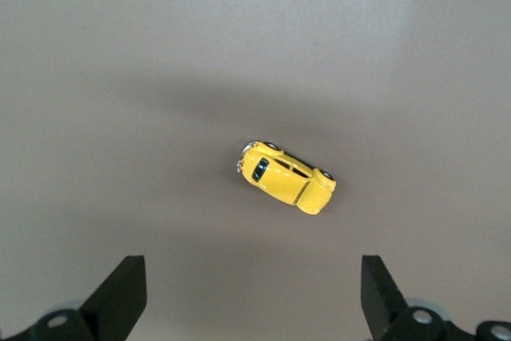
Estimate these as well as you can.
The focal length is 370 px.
Where's the yellow beetle car located at (291, 181) relative to the claw, left or right?
A: right
B: left
A
Question for the scene: gripper goes 20 inches ahead in its facing direction — is the yellow beetle car located at (291, 181) still beyond it?
A: Yes
B: No
B
